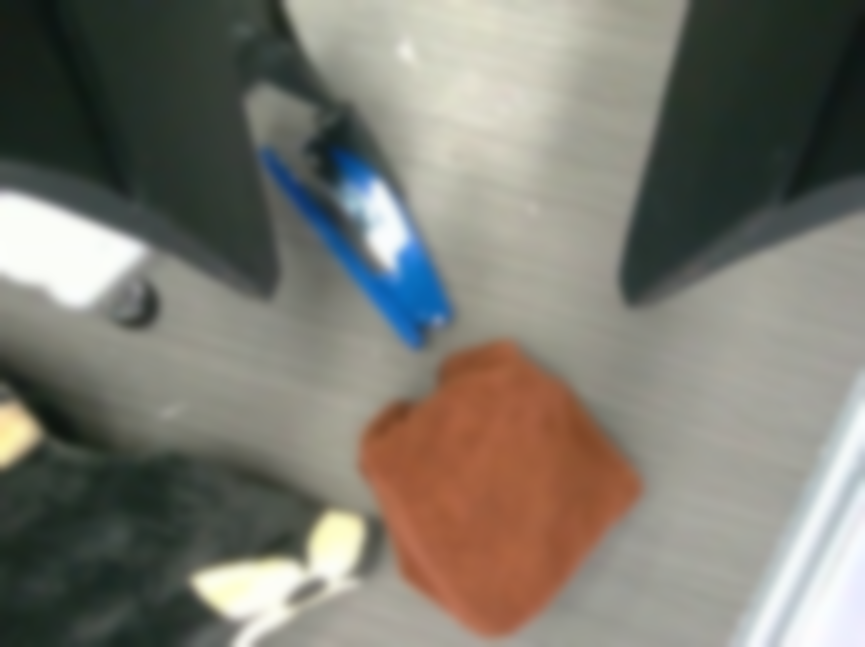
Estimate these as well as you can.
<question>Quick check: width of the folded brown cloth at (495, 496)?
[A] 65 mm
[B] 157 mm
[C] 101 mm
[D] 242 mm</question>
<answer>B</answer>
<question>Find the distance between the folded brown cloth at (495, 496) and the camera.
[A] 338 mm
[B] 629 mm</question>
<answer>A</answer>
